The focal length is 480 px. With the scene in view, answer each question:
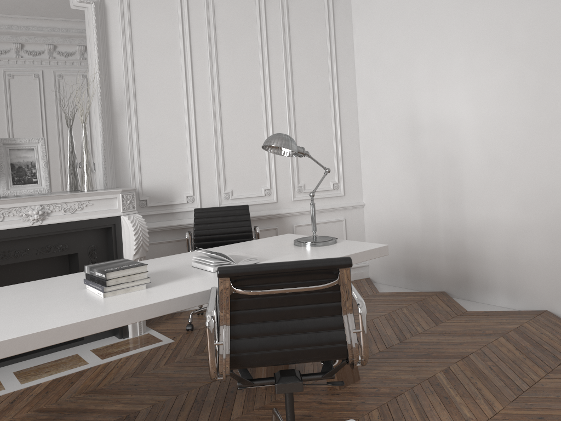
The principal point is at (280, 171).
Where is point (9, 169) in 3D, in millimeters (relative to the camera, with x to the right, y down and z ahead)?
(-1978, -11, 3535)

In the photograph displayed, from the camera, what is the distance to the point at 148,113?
424cm

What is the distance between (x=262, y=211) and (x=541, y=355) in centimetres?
256

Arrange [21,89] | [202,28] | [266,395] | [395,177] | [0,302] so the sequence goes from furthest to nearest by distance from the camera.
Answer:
1. [395,177]
2. [202,28]
3. [21,89]
4. [266,395]
5. [0,302]

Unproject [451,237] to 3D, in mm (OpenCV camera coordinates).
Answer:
(1531, 591, 4345)

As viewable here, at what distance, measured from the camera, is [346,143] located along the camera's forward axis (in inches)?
199

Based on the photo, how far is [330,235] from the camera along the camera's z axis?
495 cm

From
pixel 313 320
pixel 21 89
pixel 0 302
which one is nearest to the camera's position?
pixel 313 320

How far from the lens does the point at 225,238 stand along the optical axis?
412cm

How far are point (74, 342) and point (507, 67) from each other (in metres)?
3.95

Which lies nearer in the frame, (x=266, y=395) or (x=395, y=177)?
(x=266, y=395)

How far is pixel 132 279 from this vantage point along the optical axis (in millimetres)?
2106

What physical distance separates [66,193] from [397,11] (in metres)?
3.37

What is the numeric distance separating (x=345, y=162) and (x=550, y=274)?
2.12 m

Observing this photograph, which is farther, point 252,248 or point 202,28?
point 202,28

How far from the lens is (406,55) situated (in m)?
4.59

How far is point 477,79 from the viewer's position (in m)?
4.07

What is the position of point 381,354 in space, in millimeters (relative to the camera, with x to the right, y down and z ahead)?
(647, 1176, 3101)

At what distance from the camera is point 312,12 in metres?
4.90

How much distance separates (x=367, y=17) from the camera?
4932 mm

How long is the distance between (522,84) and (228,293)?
10.3 feet

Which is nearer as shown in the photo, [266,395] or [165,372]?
[266,395]

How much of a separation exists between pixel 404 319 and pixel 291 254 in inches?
59.5
